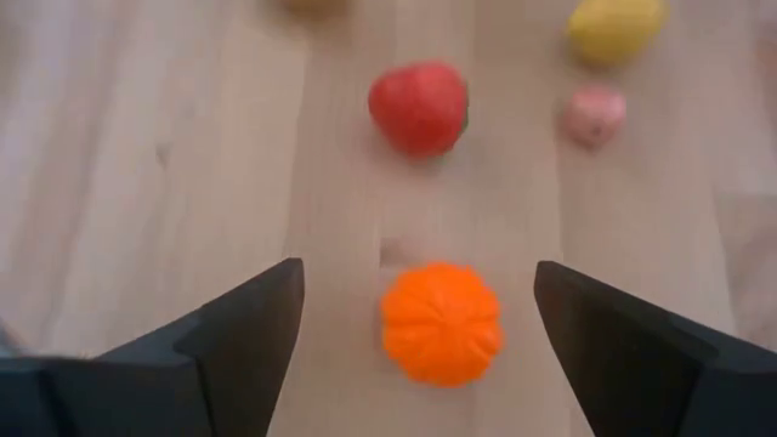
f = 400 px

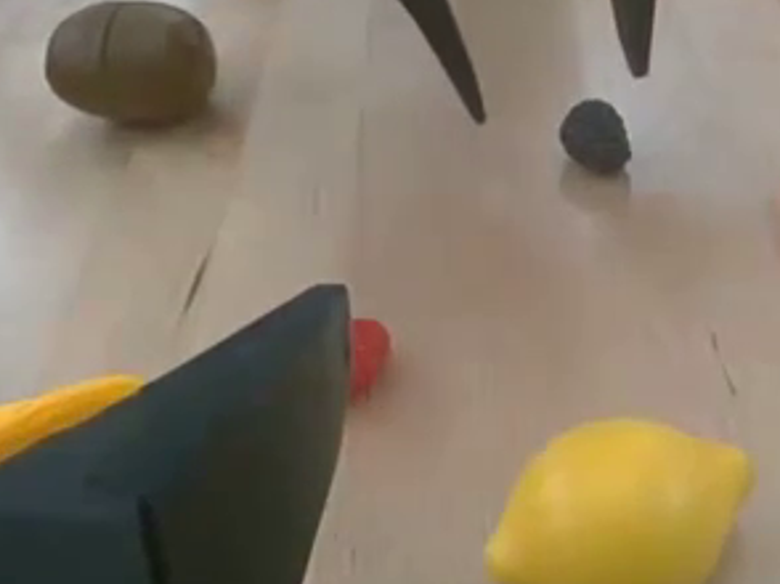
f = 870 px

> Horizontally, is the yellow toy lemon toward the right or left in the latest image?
right
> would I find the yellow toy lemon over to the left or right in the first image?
right
